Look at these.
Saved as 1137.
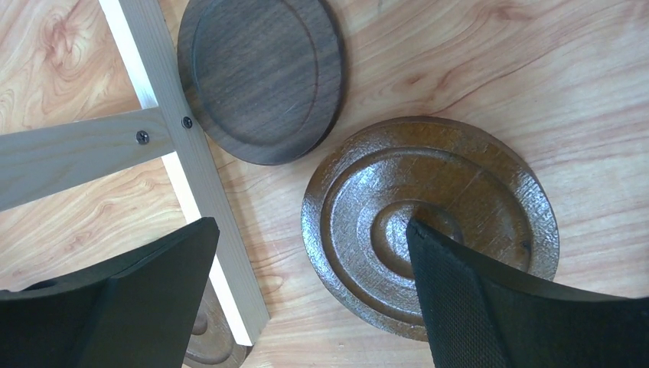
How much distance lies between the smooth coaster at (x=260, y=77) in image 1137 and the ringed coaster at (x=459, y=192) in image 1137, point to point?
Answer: approximately 4 inches
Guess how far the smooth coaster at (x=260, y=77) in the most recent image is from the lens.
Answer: approximately 6 inches
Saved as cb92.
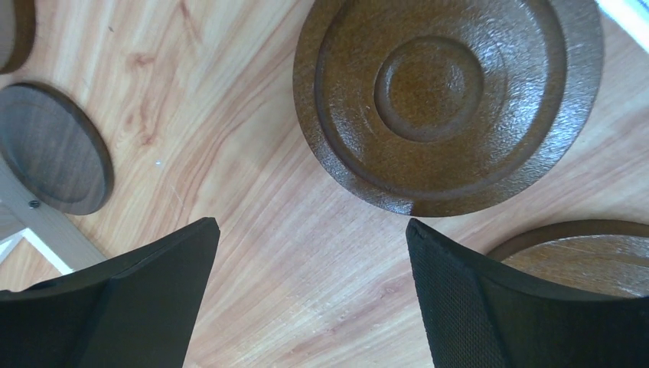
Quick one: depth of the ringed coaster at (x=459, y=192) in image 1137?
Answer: approximately 5 inches
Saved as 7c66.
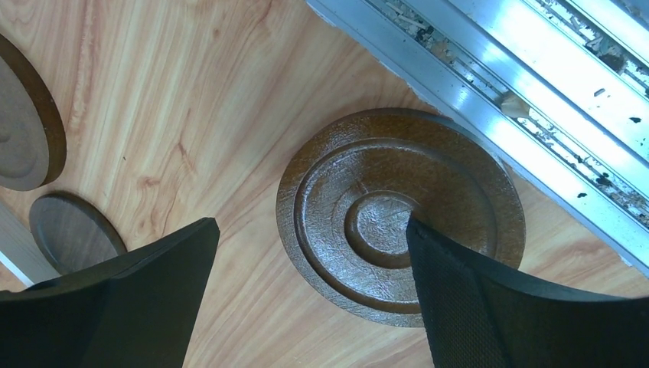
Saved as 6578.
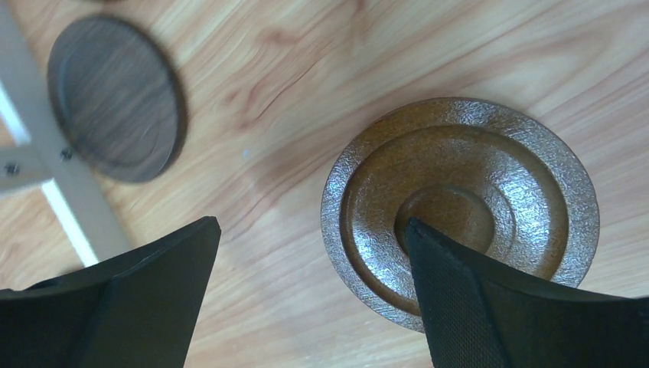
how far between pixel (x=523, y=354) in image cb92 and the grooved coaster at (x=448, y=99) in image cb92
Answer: approximately 4 inches
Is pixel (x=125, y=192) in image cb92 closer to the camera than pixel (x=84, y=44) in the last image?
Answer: nope
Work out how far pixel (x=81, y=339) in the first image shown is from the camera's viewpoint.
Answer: approximately 3 inches
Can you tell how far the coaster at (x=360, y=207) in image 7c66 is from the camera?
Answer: approximately 6 inches
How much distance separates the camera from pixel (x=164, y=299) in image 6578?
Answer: approximately 4 inches
